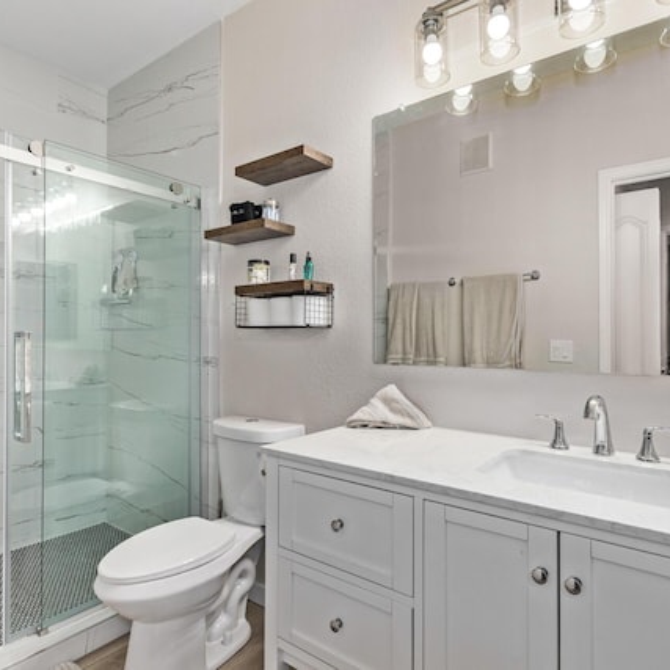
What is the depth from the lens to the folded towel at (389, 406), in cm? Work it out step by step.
Edge pixels: (345, 422), (432, 424)
Real span across the line of sight ≈ 29.2 cm
Span in pixels = √((432 - 345)² + (424 - 422)²) = 87 px
Focal length ≈ 480 px
Distance from the camera = focal length · real span / span in pixels = 480 · 29.2 / 87 = 161.1 cm
